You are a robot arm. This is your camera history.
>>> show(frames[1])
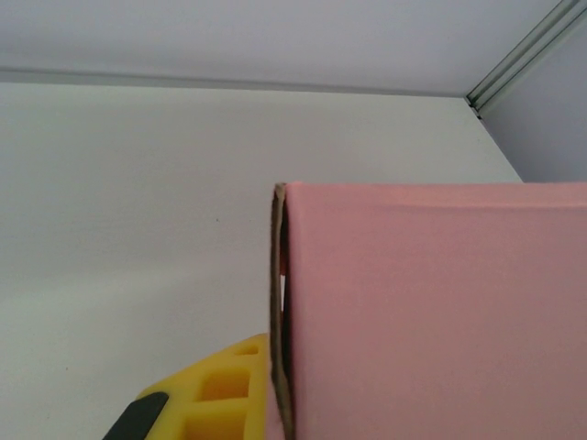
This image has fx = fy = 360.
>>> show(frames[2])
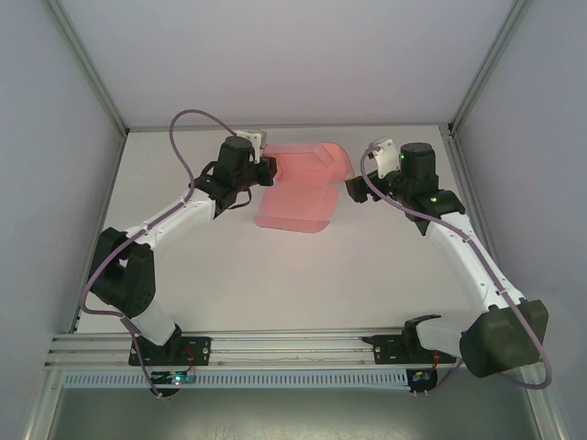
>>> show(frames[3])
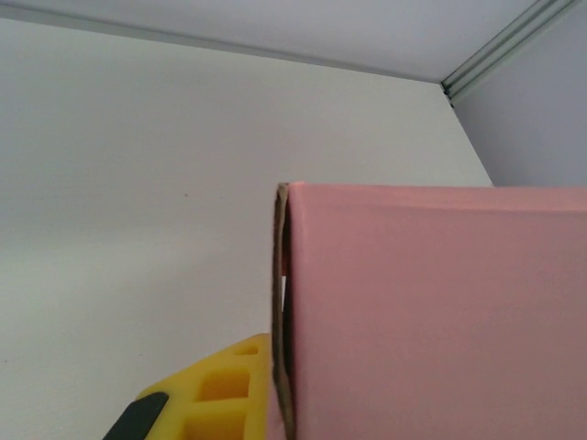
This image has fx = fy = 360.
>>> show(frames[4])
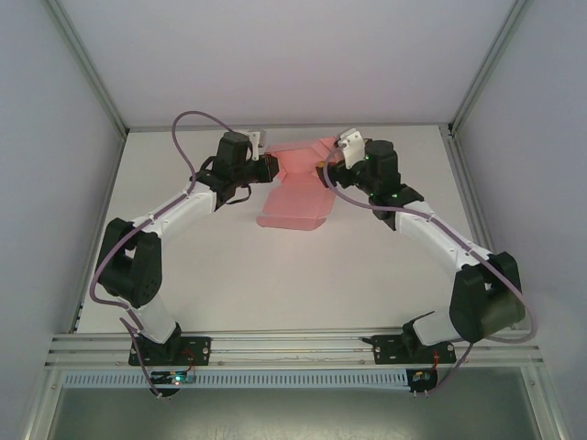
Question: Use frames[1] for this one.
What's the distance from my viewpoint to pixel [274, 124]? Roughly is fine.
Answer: roughly 427 millimeters

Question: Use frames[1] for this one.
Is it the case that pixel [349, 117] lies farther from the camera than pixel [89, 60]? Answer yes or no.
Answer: yes

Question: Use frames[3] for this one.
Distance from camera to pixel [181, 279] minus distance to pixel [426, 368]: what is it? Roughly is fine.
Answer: roughly 222 millimeters

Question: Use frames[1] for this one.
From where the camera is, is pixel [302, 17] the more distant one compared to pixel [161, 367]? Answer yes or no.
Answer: yes

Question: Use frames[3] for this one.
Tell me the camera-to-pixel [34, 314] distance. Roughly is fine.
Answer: roughly 219 millimeters

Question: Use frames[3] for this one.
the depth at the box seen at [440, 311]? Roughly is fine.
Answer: roughly 55 millimeters

